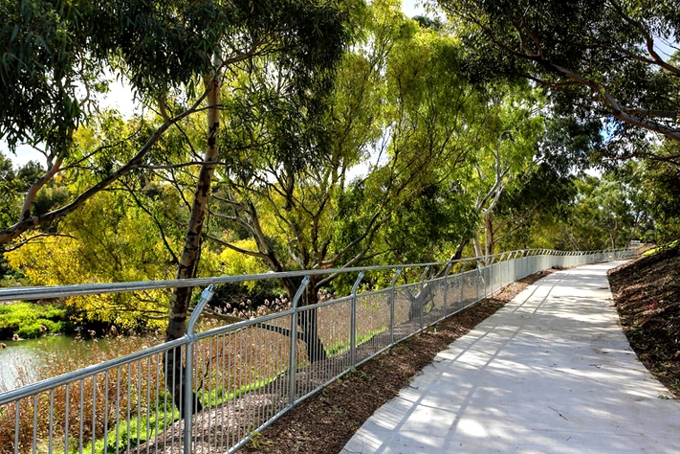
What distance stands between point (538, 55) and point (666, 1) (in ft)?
8.22

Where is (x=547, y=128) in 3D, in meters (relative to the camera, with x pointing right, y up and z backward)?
(8.14, 3.84, -20.64)

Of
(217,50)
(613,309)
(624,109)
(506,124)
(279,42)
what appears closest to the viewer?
(217,50)

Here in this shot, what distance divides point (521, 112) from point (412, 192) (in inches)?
283

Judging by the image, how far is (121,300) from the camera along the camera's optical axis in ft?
39.9

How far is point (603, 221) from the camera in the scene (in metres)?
58.9

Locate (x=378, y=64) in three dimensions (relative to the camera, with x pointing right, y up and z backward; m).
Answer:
(0.86, 3.63, -11.94)

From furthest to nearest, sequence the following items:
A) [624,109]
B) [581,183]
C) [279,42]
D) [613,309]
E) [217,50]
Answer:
[581,183] → [613,309] → [624,109] → [279,42] → [217,50]

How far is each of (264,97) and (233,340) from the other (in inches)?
197

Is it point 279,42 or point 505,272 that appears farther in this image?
point 505,272

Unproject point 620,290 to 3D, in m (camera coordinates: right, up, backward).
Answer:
(8.87, -2.01, -16.59)

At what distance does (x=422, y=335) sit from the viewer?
9.31 meters

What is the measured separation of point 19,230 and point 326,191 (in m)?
6.82

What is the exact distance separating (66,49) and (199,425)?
4.24 meters

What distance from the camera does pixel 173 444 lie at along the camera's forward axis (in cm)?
352

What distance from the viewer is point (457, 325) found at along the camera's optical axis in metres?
10.6

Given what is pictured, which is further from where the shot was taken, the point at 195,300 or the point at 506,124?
the point at 506,124

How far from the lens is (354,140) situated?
11964mm

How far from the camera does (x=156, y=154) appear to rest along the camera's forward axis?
32.8 ft

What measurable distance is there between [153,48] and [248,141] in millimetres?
2981

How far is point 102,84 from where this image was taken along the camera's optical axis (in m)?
8.45

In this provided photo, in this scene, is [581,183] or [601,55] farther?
[581,183]

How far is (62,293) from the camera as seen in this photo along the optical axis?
8.26ft
